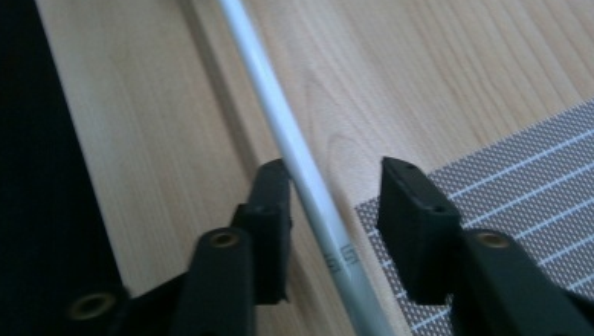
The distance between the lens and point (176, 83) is 6in.
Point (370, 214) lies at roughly 5in from the camera.
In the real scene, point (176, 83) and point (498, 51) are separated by 6in, point to point.
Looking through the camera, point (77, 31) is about 6in away.
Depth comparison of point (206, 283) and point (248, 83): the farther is point (248, 83).
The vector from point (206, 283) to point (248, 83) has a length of 4in.
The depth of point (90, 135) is 5in.
